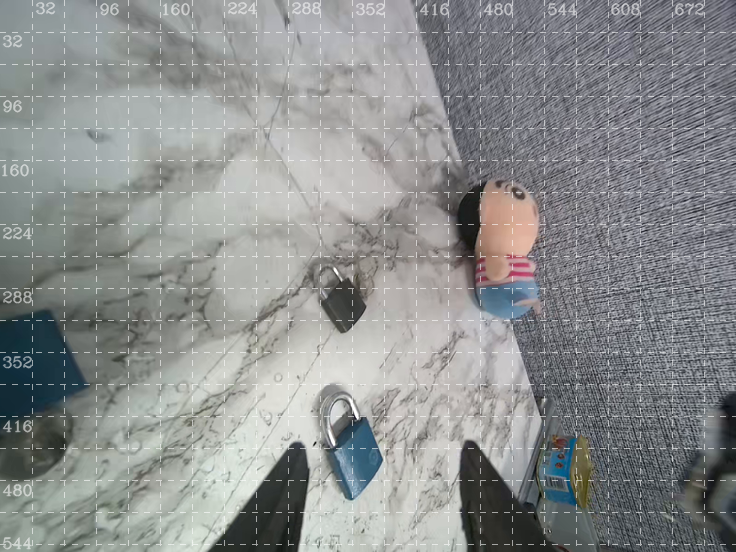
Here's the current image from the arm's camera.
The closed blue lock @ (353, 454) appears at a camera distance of 0.211 m.
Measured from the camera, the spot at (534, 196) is 0.495 m away.
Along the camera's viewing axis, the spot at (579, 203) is 0.458 m out.
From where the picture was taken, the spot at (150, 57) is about 0.193 m away.
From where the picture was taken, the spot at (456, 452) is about 0.313 m away.
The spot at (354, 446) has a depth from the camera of 0.213 m.
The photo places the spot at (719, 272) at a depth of 0.377 m.
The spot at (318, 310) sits 0.235 m from the camera.
